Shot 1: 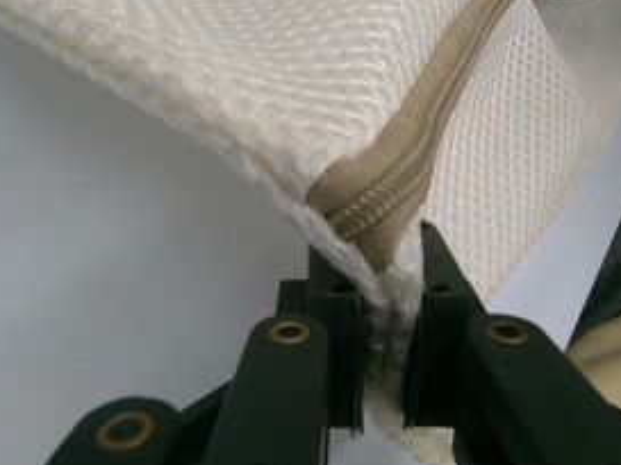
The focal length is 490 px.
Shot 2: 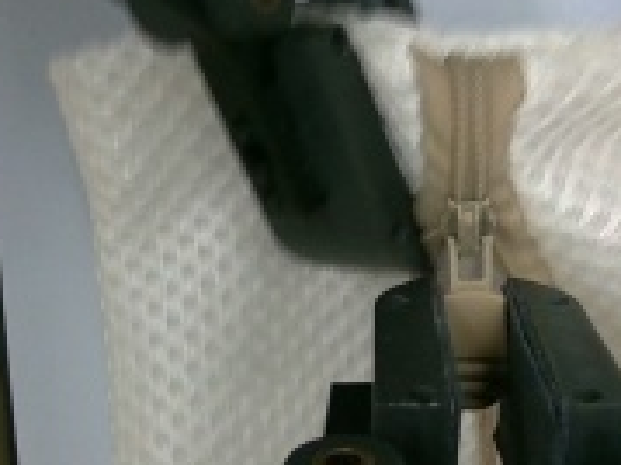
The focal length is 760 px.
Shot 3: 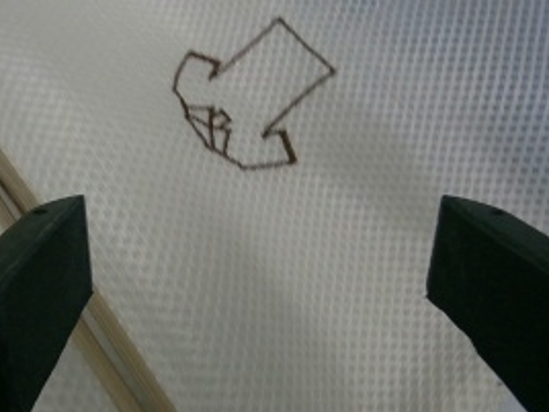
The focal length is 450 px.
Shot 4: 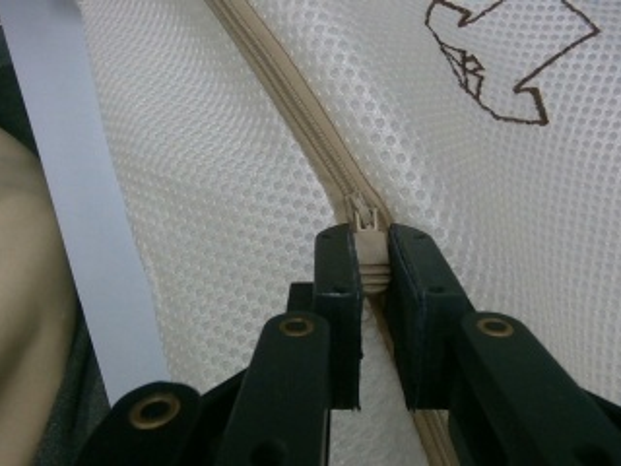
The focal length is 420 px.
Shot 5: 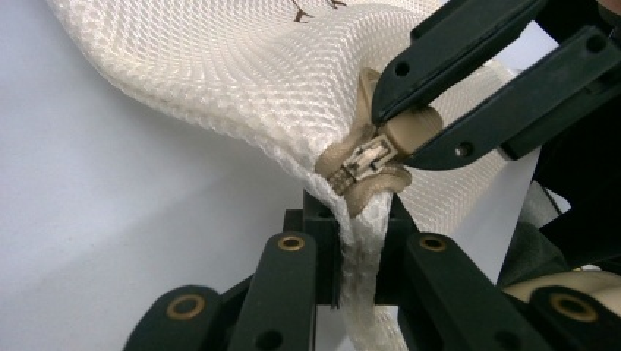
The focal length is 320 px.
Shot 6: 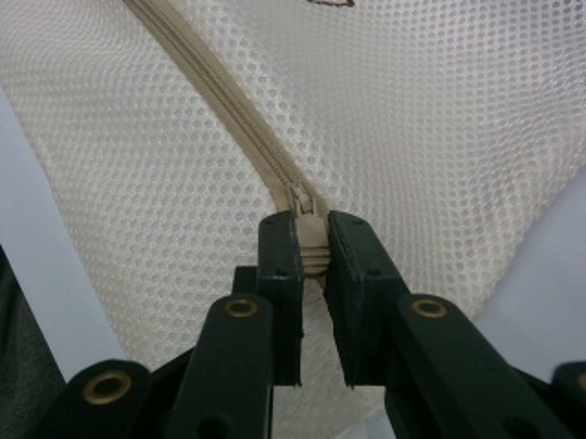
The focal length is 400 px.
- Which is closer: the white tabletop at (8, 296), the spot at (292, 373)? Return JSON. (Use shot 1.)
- {"result": "spot at (292, 373)"}
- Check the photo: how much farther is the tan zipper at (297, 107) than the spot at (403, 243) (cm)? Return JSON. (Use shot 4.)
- {"result_cm": 2.1}
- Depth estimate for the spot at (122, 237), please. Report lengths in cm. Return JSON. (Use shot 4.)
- {"result_cm": 16.5}
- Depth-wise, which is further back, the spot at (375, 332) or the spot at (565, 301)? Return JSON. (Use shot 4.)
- {"result": "spot at (565, 301)"}
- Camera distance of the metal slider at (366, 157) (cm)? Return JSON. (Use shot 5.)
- {"result_cm": 6.3}
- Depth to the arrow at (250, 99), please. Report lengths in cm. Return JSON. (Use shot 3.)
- {"result_cm": 17.5}
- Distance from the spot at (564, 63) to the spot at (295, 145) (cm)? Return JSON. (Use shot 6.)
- {"result_cm": 12.3}
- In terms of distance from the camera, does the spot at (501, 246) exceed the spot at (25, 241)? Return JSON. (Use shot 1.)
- {"result": true}
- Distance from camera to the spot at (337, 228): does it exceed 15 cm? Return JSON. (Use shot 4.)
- {"result": false}
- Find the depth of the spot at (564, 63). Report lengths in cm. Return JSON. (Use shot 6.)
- {"result_cm": 16.1}
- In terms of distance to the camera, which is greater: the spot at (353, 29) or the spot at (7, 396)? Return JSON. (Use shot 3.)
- {"result": "spot at (353, 29)"}
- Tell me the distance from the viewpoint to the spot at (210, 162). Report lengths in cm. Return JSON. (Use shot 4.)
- {"result_cm": 12.8}
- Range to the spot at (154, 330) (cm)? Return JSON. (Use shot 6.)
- {"result_cm": 10.7}
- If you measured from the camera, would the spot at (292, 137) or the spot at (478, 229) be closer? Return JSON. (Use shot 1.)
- {"result": "spot at (292, 137)"}
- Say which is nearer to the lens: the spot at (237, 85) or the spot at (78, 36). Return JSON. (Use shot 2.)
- {"result": "spot at (237, 85)"}
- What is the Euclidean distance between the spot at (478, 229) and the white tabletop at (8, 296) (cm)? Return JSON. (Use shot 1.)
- {"result_cm": 11.4}
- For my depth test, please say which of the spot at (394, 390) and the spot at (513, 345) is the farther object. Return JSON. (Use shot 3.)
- {"result": "spot at (394, 390)"}
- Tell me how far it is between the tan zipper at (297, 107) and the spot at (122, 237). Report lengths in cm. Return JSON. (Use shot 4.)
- {"result_cm": 9.4}
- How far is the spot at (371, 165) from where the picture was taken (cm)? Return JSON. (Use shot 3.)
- {"result_cm": 18.0}
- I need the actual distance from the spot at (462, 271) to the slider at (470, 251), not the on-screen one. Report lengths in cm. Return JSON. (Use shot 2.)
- {"result_cm": 0.3}
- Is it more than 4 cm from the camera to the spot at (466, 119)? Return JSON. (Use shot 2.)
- {"result": true}
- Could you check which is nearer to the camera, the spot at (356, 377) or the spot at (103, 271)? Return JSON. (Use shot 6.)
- {"result": "spot at (356, 377)"}
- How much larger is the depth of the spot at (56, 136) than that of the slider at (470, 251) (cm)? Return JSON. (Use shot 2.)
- {"result_cm": 6.8}
